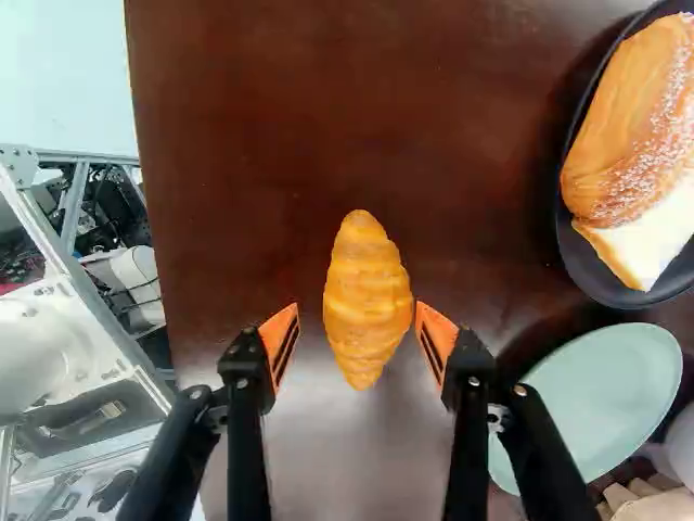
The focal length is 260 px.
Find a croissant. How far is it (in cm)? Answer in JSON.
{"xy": [369, 294], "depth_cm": 17.3}
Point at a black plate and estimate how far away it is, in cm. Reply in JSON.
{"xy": [595, 280], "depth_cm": 24.2}
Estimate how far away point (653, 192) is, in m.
0.153
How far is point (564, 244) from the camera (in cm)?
21.7
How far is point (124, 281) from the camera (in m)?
0.493
